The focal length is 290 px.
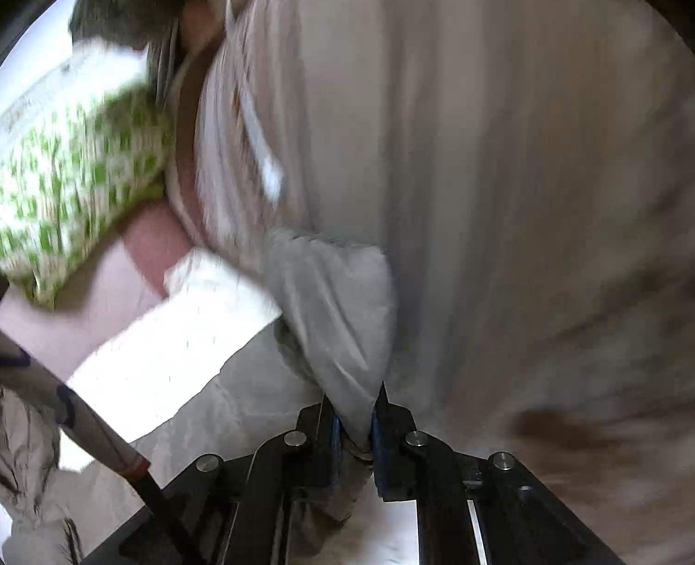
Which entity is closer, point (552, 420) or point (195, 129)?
point (552, 420)

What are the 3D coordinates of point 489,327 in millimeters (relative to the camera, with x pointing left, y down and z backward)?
(-59, 18, -108)

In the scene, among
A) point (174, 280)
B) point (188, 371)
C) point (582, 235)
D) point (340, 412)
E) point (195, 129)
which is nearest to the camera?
point (582, 235)

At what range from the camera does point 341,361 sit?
94 millimetres

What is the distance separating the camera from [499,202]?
0.084 metres

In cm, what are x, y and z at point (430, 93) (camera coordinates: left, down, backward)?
(-3.0, -7.2, -8.7)

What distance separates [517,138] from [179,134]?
455 millimetres

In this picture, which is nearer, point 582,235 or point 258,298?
point 582,235

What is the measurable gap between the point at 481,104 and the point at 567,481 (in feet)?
0.551

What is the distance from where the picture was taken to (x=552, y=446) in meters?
0.089

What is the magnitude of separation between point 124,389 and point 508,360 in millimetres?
425

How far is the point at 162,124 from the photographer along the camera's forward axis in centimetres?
31.3

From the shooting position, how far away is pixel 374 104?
0.111 m

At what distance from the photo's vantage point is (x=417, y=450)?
67 millimetres

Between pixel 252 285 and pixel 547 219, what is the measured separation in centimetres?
35.9

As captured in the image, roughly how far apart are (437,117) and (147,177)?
435 millimetres

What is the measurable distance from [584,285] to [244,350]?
29.4 cm

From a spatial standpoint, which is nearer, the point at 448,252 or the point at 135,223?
the point at 448,252

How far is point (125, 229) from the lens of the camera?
0.362 metres

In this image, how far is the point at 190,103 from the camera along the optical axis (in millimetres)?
328

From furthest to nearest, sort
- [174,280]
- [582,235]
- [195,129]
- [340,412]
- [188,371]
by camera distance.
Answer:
[174,280], [195,129], [188,371], [340,412], [582,235]

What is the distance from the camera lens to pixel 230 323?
0.331m

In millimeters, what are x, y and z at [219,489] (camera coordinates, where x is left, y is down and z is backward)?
(34, 53, -54)
